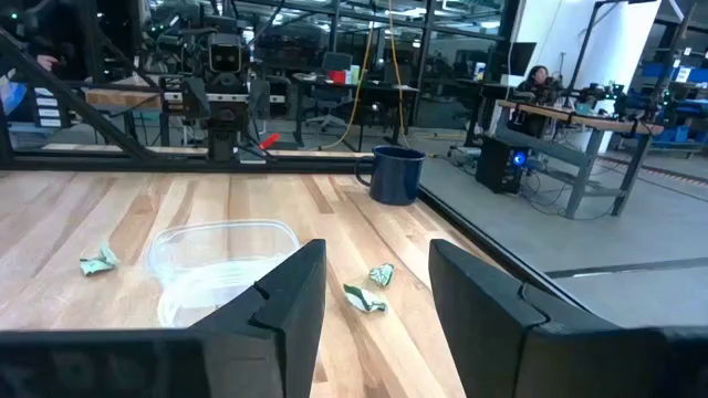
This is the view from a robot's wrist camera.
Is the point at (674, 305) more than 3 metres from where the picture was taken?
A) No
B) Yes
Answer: A
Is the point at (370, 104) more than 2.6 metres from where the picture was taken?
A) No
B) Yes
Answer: B
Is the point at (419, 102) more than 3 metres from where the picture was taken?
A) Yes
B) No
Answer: A
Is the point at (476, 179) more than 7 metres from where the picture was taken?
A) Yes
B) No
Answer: B
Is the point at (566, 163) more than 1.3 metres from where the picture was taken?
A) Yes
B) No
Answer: A
